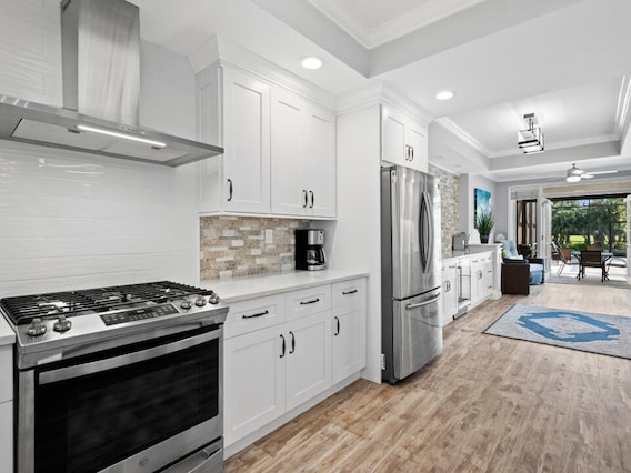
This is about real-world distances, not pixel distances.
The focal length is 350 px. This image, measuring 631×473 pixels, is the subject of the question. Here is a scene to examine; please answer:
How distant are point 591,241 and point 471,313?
10739mm

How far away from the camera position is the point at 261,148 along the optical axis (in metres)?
2.53

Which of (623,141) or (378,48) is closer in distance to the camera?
(378,48)

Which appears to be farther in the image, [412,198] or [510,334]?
[510,334]

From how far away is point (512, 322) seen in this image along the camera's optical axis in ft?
15.5

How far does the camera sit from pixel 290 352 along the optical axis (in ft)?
7.45

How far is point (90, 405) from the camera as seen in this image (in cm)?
137

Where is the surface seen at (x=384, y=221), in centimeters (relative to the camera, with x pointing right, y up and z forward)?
(58, 13, 291)

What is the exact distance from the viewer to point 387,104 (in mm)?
2994

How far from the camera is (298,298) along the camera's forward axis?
2.32m

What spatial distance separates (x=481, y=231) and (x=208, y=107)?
19.8 ft

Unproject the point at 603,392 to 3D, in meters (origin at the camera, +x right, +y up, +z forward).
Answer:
(2.30, -1.25, 2.73)

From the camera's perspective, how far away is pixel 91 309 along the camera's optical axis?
1462 millimetres

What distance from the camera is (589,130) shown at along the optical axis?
526 cm

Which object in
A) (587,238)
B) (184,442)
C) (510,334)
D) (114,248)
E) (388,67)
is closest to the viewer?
(184,442)

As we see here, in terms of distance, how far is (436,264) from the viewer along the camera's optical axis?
3289mm

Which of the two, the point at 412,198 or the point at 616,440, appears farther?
the point at 412,198

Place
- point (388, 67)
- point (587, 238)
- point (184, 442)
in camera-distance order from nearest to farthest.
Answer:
point (184, 442), point (388, 67), point (587, 238)

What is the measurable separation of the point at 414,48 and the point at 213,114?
1.49 metres

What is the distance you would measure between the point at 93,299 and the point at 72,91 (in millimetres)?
1092

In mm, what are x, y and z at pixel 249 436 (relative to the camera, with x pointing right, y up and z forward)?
(-395, -1204, 2101)

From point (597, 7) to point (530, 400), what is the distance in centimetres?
261

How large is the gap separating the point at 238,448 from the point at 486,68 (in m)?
3.05
